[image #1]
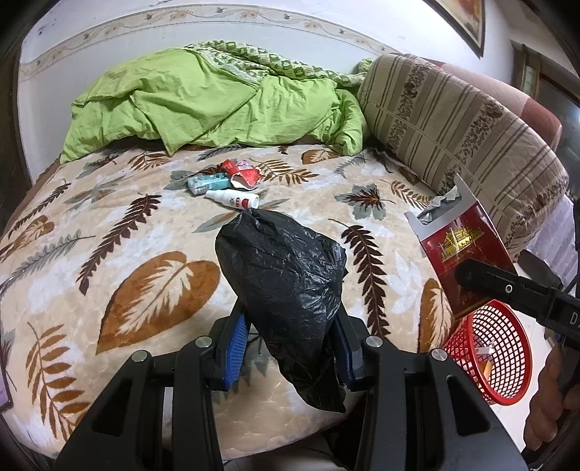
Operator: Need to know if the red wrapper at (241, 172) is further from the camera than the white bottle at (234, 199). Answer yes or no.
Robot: yes
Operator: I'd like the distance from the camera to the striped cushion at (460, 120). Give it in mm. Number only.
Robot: 404
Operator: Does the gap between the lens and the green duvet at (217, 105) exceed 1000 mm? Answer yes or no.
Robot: no
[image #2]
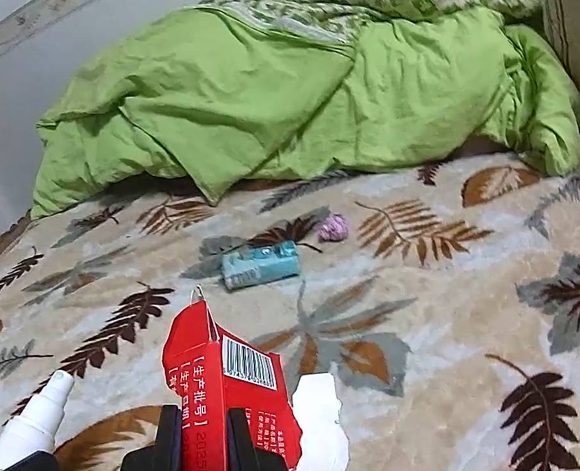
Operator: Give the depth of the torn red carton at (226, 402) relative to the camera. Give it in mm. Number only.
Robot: 105
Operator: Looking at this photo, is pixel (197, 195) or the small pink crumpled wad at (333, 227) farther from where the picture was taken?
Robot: pixel (197, 195)
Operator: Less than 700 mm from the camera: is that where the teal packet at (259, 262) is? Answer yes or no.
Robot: yes
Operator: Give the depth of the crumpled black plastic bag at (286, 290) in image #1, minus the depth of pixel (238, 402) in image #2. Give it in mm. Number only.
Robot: -22
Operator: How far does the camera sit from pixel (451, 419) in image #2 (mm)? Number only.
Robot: 220
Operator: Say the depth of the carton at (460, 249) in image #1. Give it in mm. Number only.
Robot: 110
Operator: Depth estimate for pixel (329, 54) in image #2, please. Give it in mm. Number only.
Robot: 607
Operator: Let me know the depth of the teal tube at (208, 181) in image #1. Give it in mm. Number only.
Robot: 384
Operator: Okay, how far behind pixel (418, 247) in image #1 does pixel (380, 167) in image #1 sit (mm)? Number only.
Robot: 279
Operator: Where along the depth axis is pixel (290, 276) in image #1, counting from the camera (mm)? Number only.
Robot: 90
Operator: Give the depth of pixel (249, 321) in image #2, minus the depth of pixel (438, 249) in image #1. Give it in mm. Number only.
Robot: 225
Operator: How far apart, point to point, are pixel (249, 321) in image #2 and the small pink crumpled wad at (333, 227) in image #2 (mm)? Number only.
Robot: 151
